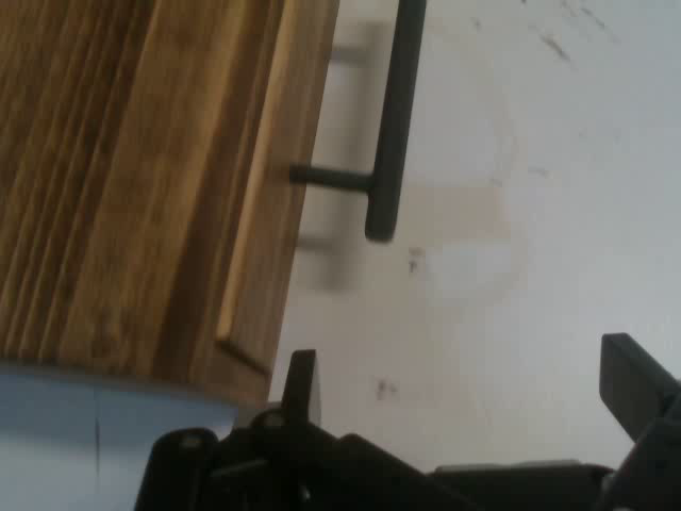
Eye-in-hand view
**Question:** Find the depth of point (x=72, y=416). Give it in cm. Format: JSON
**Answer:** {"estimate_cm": 35.3}

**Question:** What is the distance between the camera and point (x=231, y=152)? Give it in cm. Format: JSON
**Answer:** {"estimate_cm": 25.0}

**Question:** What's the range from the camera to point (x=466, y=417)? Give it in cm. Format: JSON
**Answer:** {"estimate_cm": 34.6}

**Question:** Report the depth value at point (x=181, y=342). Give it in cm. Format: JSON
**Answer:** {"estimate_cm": 22.9}

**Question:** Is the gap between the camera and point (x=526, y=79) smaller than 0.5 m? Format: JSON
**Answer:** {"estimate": true}

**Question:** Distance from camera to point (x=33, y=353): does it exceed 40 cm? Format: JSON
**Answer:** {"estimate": false}

